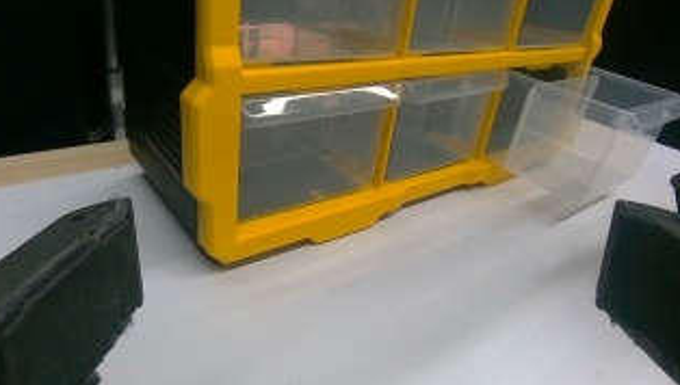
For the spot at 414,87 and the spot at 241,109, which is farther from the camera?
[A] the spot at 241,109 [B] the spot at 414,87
B
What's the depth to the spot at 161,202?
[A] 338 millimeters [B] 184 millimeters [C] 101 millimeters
A
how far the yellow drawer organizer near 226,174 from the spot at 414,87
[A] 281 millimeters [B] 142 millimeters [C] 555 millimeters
B
